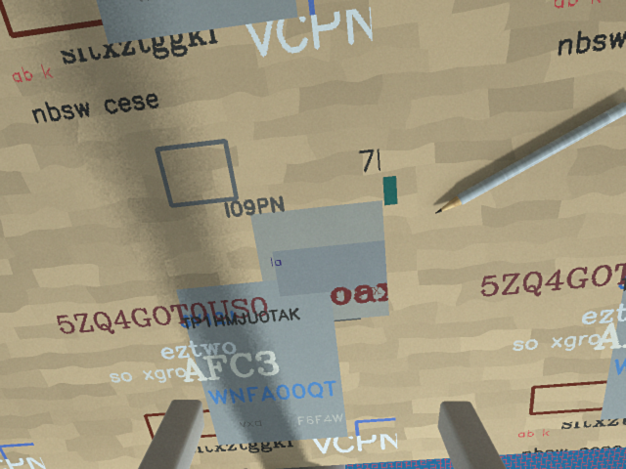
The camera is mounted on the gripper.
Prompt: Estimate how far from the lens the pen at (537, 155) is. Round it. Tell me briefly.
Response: Looks like 27 centimetres.

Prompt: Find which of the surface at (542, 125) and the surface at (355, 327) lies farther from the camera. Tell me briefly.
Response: The surface at (355, 327).

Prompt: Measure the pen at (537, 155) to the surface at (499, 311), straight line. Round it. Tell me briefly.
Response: Looks like 13 centimetres.

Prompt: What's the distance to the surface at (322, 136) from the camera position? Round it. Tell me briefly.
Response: About 28 centimetres from the camera.

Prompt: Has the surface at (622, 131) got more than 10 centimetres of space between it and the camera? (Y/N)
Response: Y

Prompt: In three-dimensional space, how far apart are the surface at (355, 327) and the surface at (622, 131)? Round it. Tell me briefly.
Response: Just about 24 centimetres.

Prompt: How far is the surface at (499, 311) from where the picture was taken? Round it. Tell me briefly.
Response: Maybe 32 centimetres.

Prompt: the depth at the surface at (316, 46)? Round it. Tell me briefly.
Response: Maybe 26 centimetres.

